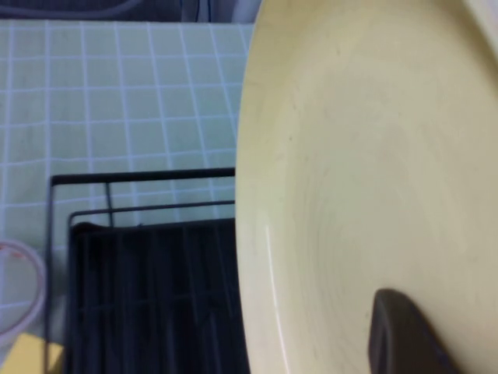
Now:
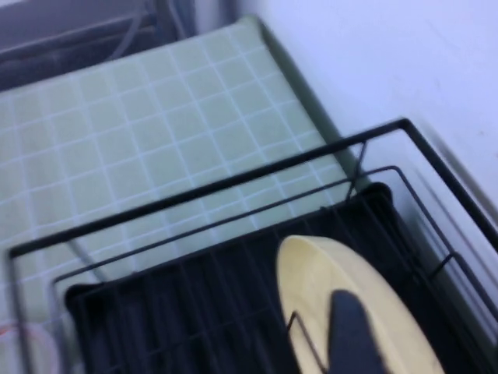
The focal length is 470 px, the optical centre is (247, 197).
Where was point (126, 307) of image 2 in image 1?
[125, 255]
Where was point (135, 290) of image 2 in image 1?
[136, 241]
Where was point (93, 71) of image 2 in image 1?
[134, 25]
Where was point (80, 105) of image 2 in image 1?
[115, 55]
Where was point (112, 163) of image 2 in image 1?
[135, 118]
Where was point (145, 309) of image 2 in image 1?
[142, 261]
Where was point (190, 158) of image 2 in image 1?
[208, 135]
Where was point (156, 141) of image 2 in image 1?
[180, 110]
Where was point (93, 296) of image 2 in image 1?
[97, 237]
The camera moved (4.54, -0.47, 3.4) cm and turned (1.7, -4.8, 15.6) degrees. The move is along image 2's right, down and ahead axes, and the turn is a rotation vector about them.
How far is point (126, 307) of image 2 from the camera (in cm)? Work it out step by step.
In image 1: (125, 255)
Lens distortion: small
With the camera's turn undone = (125, 255) rotated by (-1.7, 4.8, -15.6) degrees = (187, 293)
Shift in x = 187 - 126 = 61 px
Pixels from centre = 187 - 247 = -60 px
Depth = (focal length * move right - pixels from centre * move ahead) / shift = (470 * 4.54 - (-60) * 3.4) / 61 = (2133.8 - (-204)) / 61 = 2337.8 / 61 = 38.3 cm
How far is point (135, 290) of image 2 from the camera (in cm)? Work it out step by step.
In image 1: (136, 241)
Lens distortion: small
With the camera's turn undone = (136, 241) rotated by (-1.7, 4.8, -15.6) degrees = (194, 277)
Shift in x = 194 - 135 = 59 px
Pixels from centre = 194 - 247 = -53 px
Depth = (focal length * move right - pixels from centre * move ahead) / shift = (470 * 4.54 - (-53) * 3.4) / 59 = (2133.8 - (-180.2)) / 59 = 2314 / 59 = 39.2 cm
